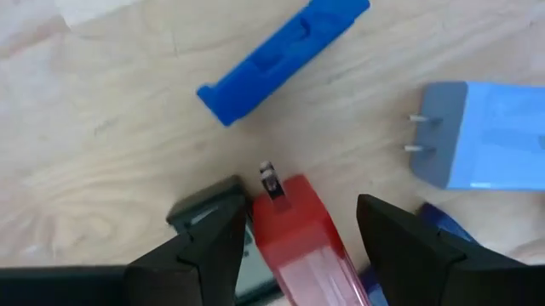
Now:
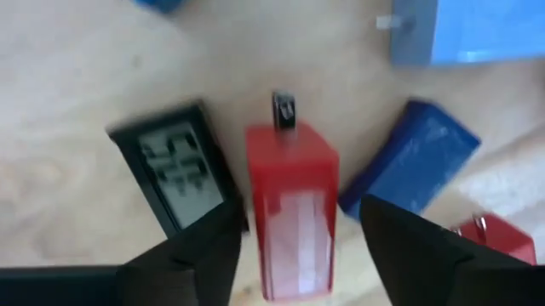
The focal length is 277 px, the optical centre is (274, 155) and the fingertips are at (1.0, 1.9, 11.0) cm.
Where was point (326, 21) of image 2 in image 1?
[360, 137]
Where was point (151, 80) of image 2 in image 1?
[207, 162]
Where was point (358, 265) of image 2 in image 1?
out of view
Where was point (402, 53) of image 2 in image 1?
[423, 171]
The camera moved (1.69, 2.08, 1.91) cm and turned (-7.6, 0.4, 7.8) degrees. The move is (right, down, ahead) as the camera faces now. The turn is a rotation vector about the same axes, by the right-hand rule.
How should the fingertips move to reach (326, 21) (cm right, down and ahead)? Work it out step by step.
Match in image 1: (360, 137)
Lens distortion: small
With the camera's turn undone = (360, 137) rotated by (7.6, -0.4, -7.8) degrees = (354, 88)
Disparity in y = 88 - 21 = 67 px
Pixels from centre = 88 - 155 = -67 px
Depth = (focal length · move down - pixels from centre · move ahead) / disparity = (277 · 2.08 - (-67) · 1.91) / 67 = (576.16 - (-127.97)) / 67 = 704.13 / 67 = 10.5 cm
Right of the camera = (x - centre x) · depth / focal length = (326 - 274) · 10.5 / 277 = 2.0 cm
Down from the camera = (y - centre y) · depth / focal length = (21 - 155) · 10.5 / 277 = -5.1 cm
From the fingertips = (right, down, depth) - fingertips = (2.0, -5.1, 10.5) - (1.0, 1.9, 11.0) = (1.0, -7.0, -0.5) cm
Would the fingertips close on that exact spot? no
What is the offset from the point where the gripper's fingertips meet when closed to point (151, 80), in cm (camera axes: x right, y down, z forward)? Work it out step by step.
Match in image 1: (207, 162)
Lens distortion: small
With the camera's turn undone = (207, 162) rotated by (7.6, -0.4, -7.8) degrees = (204, 134)
Disparity in y = 134 - 80 = 54 px
Pixels from centre = 134 - 155 = -21 px
Depth = (focal length · move down - pixels from centre · move ahead) / disparity = (277 · 2.08 - (-21) · 1.91) / 54 = (576.16 - (-40.11)) / 54 = 616.27 / 54 = 11.4 cm
Right of the camera = (x - centre x) · depth / focal length = (151 - 274) · 11.4 / 277 = -5.1 cm
Down from the camera = (y - centre y) · depth / focal length = (80 - 155) · 11.4 / 277 = -3.1 cm
From the fingertips = (right, down, depth) - fingertips = (-5.1, -3.1, 11.4) - (1.0, 1.9, 11.0) = (-6.1, -5.0, 0.4) cm
Would the fingertips close on that exact spot? no
